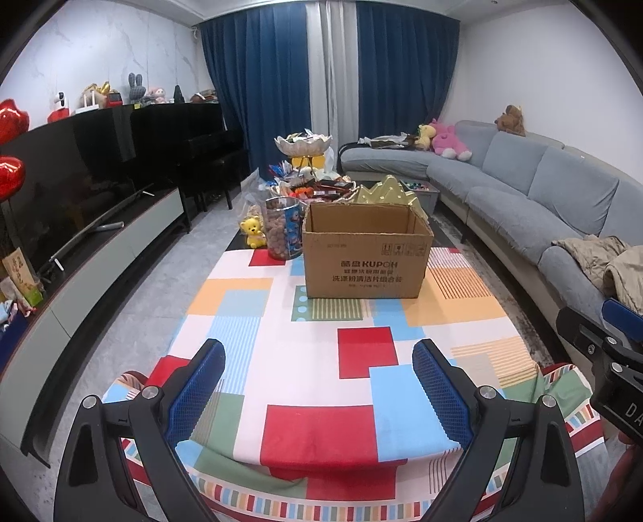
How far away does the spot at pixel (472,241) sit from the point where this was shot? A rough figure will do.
That's 146 cm.
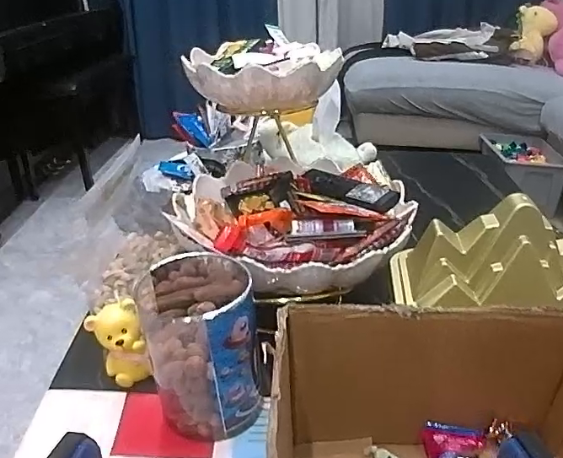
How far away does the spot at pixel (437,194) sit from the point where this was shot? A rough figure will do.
That's 89 cm.
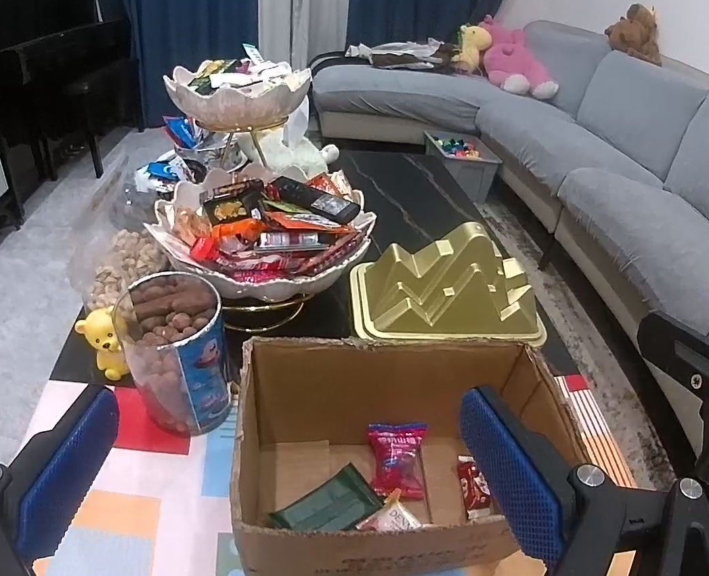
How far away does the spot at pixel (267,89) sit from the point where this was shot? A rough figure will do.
That's 43 cm.
